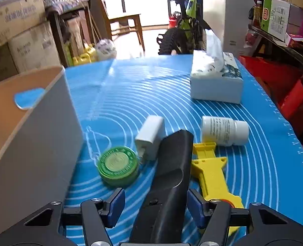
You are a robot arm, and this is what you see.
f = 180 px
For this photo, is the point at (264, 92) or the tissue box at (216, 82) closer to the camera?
The tissue box at (216, 82)

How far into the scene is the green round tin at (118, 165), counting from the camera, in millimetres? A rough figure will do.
207 mm

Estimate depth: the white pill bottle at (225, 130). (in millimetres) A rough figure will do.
214 mm

